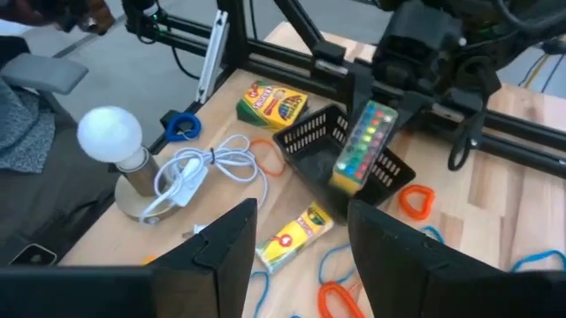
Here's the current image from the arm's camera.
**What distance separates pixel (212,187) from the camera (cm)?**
The camera is 39.8 cm from pixel (212,187).

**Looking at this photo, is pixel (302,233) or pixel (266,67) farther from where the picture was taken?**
Pixel (266,67) is the farther one.

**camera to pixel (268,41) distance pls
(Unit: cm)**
It's about 58.2 cm away.

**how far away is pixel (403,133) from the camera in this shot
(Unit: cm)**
I'd say 45.0 cm.

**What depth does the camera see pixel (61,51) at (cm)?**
It's 196.0 cm away.

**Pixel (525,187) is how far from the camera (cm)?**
Close to 39.4 cm.

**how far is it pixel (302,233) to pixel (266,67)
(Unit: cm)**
Roughly 32.1 cm.

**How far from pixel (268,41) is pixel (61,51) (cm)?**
Around 209.5 cm, point to point.

